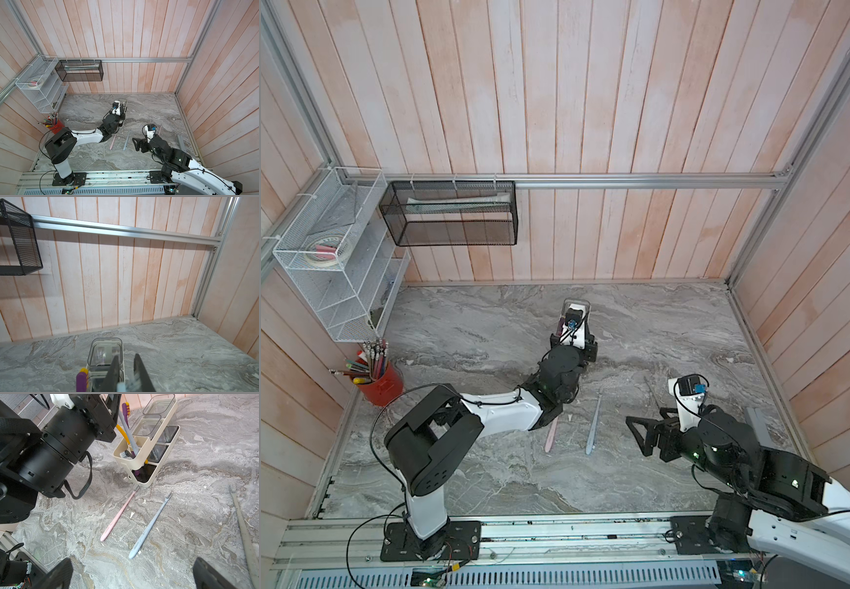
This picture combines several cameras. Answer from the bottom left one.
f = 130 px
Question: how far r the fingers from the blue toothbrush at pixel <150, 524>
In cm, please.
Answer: Around 22.8 cm, I'd say.

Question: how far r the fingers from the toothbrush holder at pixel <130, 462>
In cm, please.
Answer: Around 24.2 cm, I'd say.

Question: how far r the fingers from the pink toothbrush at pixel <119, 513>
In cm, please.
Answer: Around 28.5 cm, I'd say.

